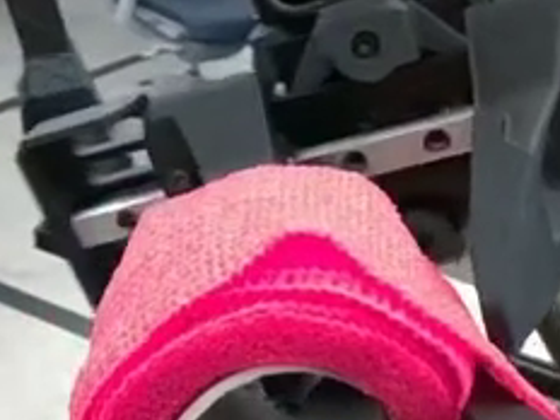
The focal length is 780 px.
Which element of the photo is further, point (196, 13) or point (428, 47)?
point (196, 13)

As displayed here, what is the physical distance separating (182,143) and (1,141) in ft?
9.121

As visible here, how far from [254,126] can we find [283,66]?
0.085 ft

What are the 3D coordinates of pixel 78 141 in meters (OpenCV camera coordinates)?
(-0.050, -0.017, 0.202)

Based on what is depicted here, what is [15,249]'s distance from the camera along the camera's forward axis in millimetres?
2198

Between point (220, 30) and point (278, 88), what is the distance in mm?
2686

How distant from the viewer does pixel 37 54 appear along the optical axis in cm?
62.1

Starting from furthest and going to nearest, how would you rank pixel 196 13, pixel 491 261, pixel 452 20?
pixel 196 13, pixel 452 20, pixel 491 261

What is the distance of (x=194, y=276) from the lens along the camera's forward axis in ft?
0.309

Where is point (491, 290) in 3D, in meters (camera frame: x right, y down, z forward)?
(0.033, 0.012, 0.117)

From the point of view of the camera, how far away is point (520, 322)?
0.400 feet

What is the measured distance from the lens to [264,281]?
0.090 meters

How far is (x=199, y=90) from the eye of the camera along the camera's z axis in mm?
177

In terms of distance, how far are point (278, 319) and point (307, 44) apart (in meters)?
0.112

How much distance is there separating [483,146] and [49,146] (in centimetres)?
11.4

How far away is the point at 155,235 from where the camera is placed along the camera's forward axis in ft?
0.358

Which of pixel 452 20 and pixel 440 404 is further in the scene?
pixel 452 20

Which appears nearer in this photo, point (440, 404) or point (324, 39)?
point (440, 404)

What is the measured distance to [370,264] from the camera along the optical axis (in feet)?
0.295

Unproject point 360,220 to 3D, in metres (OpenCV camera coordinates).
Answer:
(0.011, 0.001, 0.100)

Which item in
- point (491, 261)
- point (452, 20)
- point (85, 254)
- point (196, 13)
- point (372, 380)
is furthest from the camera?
point (196, 13)

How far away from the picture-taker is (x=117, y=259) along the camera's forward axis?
21.1 cm

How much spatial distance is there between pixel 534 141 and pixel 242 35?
2708mm
